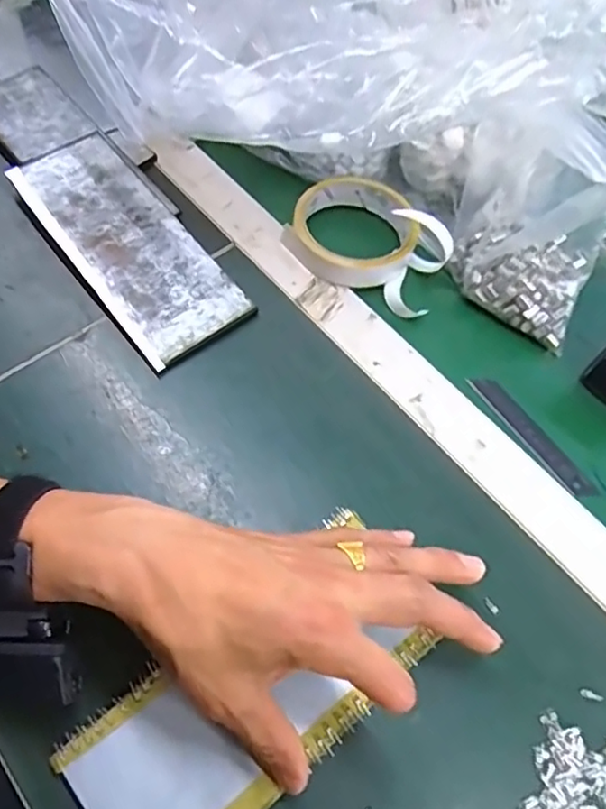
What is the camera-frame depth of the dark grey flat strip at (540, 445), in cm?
39.9
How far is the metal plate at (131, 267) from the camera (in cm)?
44.6
